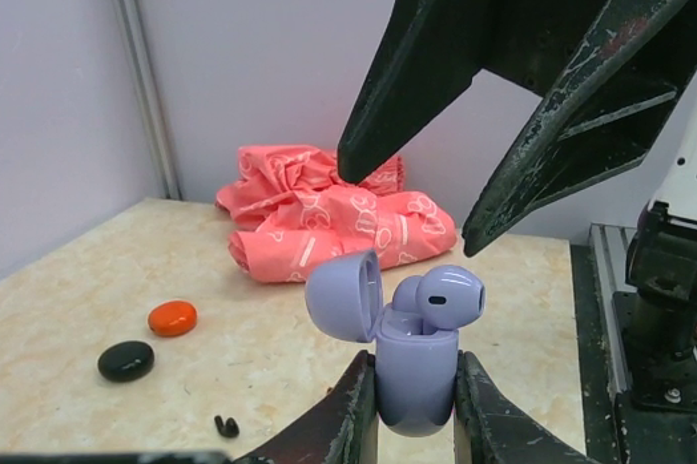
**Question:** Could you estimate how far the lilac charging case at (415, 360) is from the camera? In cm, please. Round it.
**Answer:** 12 centimetres.

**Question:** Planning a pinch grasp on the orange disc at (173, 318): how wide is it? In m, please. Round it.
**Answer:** 0.05 metres.

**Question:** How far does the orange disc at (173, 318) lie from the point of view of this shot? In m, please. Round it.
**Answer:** 0.55 metres.

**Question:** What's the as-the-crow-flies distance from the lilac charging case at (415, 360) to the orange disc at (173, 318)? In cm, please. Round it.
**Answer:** 50 centimetres.

